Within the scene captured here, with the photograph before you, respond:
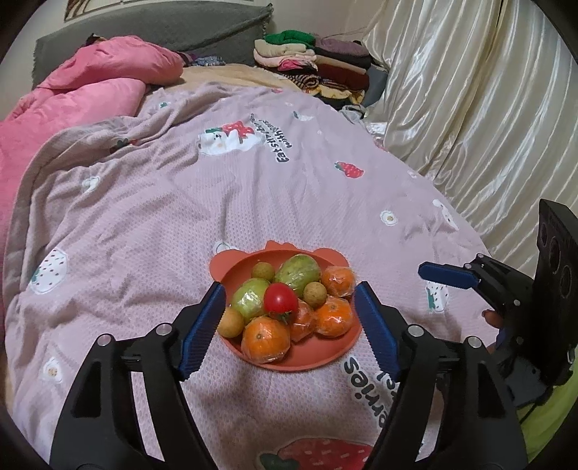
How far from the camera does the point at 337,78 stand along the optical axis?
1.412 metres

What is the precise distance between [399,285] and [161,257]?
0.285 meters

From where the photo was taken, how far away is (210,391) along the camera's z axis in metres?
0.141

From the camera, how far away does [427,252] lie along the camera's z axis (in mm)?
320

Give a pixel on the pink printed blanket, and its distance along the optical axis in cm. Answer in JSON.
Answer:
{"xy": [181, 198], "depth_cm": 25.4}

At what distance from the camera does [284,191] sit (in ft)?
1.090

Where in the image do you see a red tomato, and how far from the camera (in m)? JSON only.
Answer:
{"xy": [280, 298], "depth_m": 0.170}

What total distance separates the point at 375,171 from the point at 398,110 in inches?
45.20

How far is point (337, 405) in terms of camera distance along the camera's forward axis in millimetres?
160

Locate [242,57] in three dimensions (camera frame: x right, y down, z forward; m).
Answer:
(-0.382, -1.447, 1.411)

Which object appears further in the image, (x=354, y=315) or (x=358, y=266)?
(x=358, y=266)

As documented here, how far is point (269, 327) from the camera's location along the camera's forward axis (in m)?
0.164

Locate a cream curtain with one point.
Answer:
(469, 108)

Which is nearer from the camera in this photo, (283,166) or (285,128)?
(283,166)

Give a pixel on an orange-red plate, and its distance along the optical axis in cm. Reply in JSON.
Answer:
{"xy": [306, 363], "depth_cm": 18.0}

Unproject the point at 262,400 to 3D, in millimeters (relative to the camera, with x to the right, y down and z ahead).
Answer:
(-23, 146, 151)

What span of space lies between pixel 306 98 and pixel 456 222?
0.715 meters

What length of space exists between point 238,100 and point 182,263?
581 millimetres

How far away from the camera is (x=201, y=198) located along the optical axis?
10.69 inches

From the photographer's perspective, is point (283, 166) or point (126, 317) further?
point (283, 166)

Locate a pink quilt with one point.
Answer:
(90,83)

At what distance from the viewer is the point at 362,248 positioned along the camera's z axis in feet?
0.958
